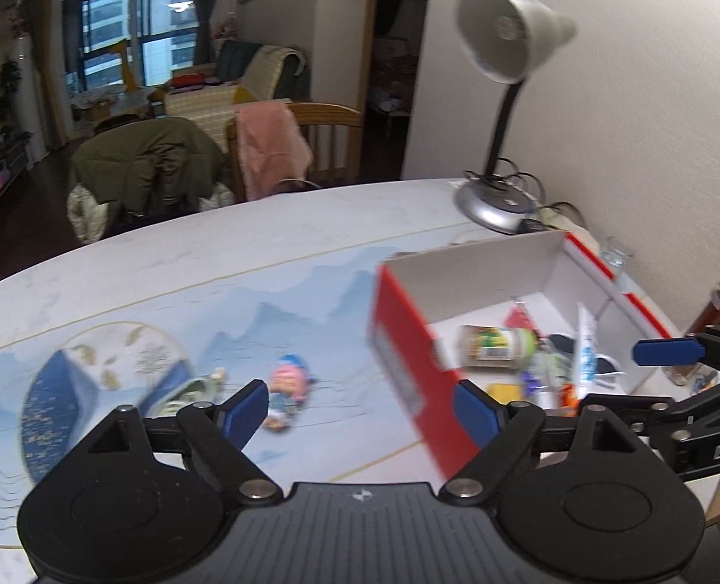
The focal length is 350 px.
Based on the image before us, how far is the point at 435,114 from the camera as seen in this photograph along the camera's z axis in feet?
3.29

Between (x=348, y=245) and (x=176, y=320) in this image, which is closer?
(x=176, y=320)

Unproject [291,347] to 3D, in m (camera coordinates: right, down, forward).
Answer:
(-0.073, 0.059, 0.368)

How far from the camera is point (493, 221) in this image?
576 mm

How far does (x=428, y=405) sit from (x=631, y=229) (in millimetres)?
618

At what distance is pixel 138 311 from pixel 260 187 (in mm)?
781

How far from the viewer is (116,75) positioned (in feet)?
9.67

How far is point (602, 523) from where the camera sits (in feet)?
0.13

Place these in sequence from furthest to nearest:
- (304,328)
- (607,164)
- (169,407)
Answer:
(607,164) > (304,328) > (169,407)

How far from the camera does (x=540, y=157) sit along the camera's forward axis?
2.366 feet

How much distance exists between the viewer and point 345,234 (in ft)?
1.73

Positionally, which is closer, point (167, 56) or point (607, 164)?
point (607, 164)

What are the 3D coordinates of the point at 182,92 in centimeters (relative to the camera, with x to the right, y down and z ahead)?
(-135.0, -153.4, 212.2)

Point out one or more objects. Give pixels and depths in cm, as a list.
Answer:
- green coat [149, 162]: 96.3 cm
- desk lamp [502, 54]: 36.6 cm

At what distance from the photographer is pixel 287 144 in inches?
41.08

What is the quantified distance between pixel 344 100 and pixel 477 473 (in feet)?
7.31

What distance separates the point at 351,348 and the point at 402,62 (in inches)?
162.89

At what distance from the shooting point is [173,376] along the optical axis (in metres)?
0.32
